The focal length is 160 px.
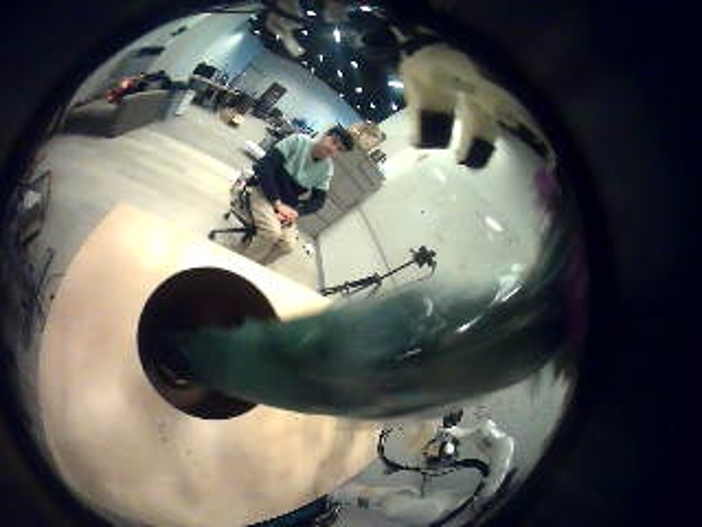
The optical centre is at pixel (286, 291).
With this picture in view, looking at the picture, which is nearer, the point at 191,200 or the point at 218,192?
the point at 191,200

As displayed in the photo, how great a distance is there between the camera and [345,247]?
6.210 feet

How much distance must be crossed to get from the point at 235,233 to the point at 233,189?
0.641 meters

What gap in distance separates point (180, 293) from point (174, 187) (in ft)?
5.641

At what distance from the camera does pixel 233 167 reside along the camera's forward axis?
189.1cm

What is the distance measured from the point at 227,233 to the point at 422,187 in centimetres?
208.1

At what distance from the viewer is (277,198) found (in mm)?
964

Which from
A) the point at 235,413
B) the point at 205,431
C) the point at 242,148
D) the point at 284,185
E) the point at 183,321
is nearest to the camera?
the point at 235,413

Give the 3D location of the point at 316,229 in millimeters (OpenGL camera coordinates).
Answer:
(403, 932, -2317)

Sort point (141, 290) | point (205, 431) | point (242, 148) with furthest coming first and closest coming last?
point (242, 148) > point (141, 290) > point (205, 431)

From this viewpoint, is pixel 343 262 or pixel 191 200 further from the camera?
pixel 343 262

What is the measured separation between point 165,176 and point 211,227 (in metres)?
0.751

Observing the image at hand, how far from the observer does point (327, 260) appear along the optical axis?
80.45 inches

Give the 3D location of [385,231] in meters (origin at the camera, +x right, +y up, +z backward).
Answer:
(0.996, 0.636, -1.508)

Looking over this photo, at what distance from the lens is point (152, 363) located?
9.1cm

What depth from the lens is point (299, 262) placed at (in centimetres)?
197.9

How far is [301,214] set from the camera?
3.689ft

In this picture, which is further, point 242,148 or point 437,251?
point 242,148

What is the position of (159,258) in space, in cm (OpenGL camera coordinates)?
(-30.5, 8.0, -31.4)

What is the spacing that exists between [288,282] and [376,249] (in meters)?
1.365

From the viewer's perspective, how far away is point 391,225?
146.1 centimetres

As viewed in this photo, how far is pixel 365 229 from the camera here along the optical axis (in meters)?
1.734

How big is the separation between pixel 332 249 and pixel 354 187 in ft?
2.778
